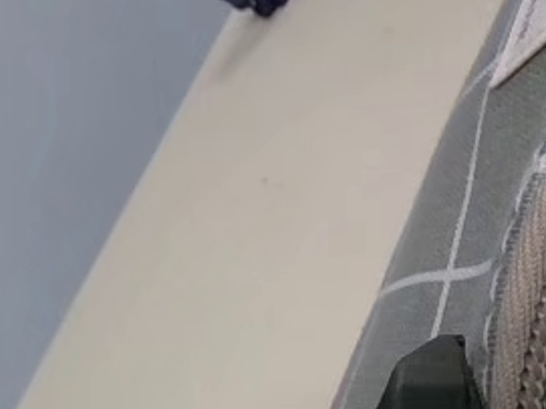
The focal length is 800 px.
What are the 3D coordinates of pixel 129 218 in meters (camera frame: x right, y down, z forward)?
(-0.091, 0.010, 0.547)

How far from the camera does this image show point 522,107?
11.7cm

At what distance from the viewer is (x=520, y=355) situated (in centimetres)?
6.8

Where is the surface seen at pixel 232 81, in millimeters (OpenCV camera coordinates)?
(-22, -73, 500)

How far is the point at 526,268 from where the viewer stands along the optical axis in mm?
71

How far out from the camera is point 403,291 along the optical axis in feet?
0.447

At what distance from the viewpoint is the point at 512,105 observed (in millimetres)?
122

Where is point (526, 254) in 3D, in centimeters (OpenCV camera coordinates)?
(2.4, 0.5, 7.2)

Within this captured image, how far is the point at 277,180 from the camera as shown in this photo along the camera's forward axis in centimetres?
33.8

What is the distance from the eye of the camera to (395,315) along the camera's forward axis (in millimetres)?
134

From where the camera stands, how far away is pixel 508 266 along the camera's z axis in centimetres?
7.3

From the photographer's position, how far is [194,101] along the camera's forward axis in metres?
0.559
